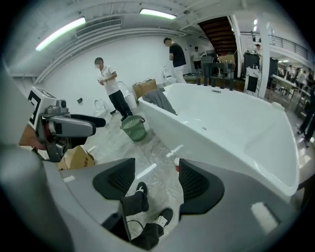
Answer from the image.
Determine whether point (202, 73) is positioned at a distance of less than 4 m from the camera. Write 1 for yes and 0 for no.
1
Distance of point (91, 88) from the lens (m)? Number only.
1.847
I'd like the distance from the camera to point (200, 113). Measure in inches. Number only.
35.1
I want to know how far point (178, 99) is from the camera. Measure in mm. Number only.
1147
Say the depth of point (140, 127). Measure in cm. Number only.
106.0
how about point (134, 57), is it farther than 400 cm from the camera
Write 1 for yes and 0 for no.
0
